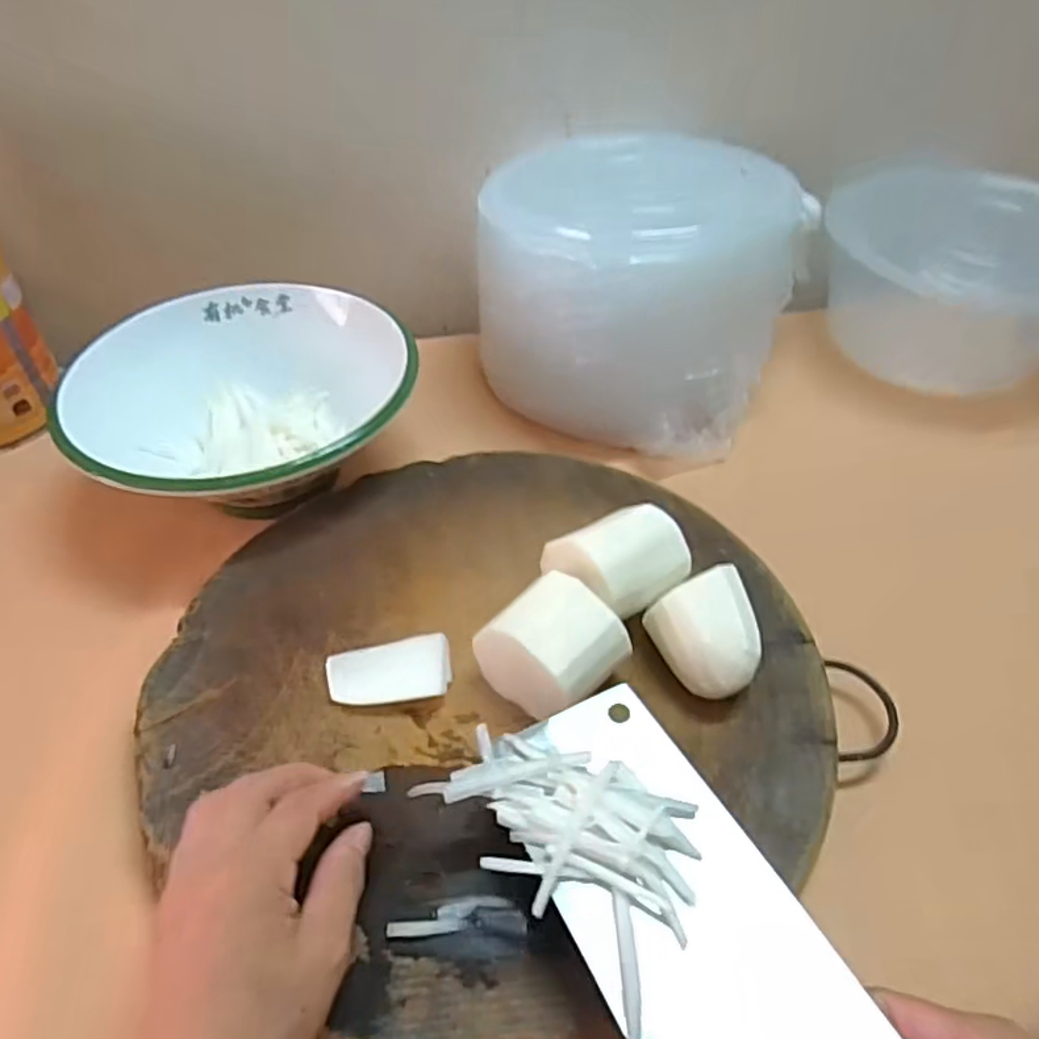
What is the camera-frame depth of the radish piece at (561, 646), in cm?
39.1
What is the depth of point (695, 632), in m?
0.372
